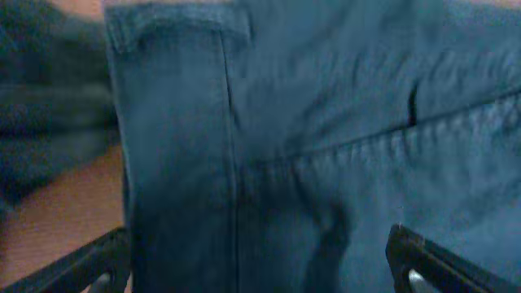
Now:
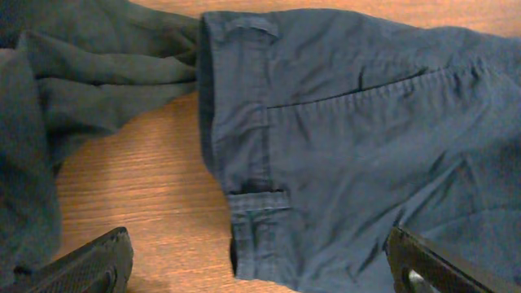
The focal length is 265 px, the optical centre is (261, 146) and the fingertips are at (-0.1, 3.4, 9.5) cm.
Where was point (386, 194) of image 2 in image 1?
out of view
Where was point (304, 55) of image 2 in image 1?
[302, 67]
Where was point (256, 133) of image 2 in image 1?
[216, 218]
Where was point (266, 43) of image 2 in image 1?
[227, 50]
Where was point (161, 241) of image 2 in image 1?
out of view
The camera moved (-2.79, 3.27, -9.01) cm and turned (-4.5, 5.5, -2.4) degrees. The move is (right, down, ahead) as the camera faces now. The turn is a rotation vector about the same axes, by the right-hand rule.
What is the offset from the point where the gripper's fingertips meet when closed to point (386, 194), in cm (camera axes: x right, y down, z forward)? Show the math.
In image 1: out of view, so can't triangulate
Depth ≈ 21.8 cm
Right of the camera = (x − centre x) × depth ÷ focal length = (386 − 261) × 21.8 ÷ 265 = 10.3 cm
Down from the camera = (y − centre y) × depth ÷ focal length = (194 − 146) × 21.8 ÷ 265 = 3.9 cm
From the fingertips = (right, down, depth) − fingertips = (10.3, 3.9, 21.8) − (-0.1, 3.4, 9.5) = (10.4, 0.5, 12.3) cm
Is that point where the fingertips would close? no
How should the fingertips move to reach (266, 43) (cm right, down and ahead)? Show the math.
In image 1: (227, 50)
Lens distortion: small
Corrected for the turn = (227, 50) rotated by (4.5, -5.5, 2.4) degrees = (204, 22)
Shift in x = 204 − 266 = -62 px
Pixels from centre = 204 − 261 = -57 px
Depth = (focal length × move right − pixels from centre × move ahead) ÷ shift = (265 × (-2.79) − (-57) × (-9.01)) ÷ (-62) = (-739.35 − 513.57) ÷ (-62) = -1252.92 ÷ (-62) = 20.2 cm
Right of the camera = (x − centre x) × depth ÷ focal length = (266 − 261) × 20.2 ÷ 265 = 0.4 cm
Down from the camera = (y − centre y) × depth ÷ focal length = (43 − 146) × 20.2 ÷ 265 = -7.9 cm
From the fingertips = (right, down, depth) − fingertips = (0.4, -7.9, 20.2) − (-0.1, 3.4, 9.5) = (0.5, -11.3, 10.7) cm
Is that point where the fingertips would close? no
